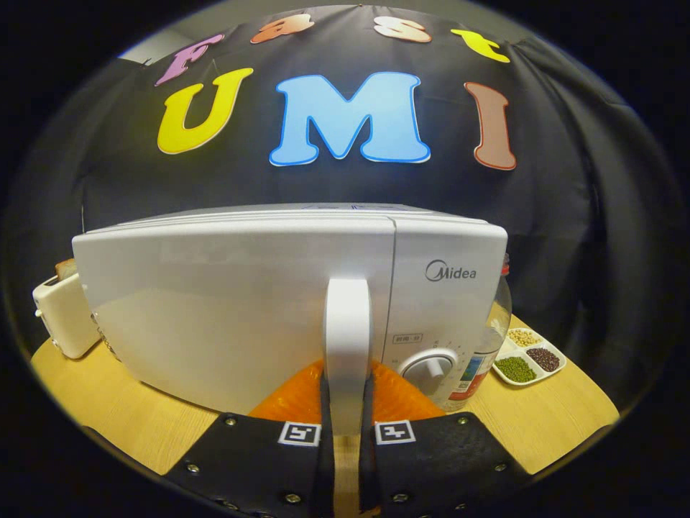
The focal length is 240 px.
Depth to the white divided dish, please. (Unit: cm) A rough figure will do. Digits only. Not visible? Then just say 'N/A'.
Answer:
25
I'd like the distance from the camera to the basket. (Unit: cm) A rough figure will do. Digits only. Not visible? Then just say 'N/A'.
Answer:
N/A
